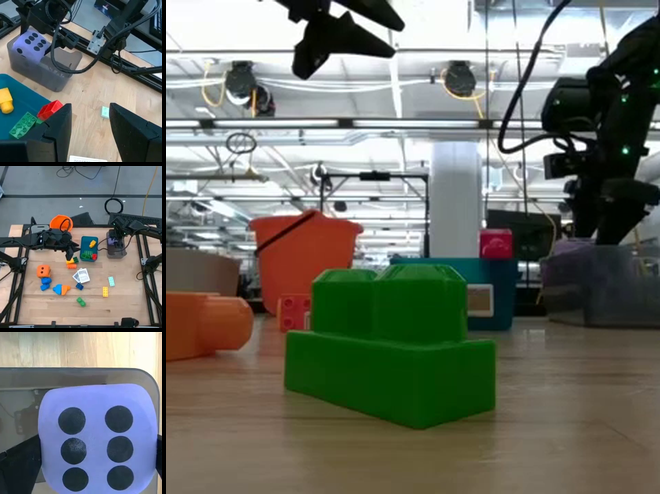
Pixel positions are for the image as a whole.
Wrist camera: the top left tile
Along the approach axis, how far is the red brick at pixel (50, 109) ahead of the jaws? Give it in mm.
171 mm

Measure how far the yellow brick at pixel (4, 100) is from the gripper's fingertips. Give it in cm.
29.5 cm

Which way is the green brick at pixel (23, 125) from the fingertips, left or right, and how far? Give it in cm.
13.1 cm to the left

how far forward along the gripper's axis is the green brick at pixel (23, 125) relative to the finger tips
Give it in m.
0.184 m

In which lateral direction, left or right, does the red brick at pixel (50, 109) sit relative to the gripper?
left

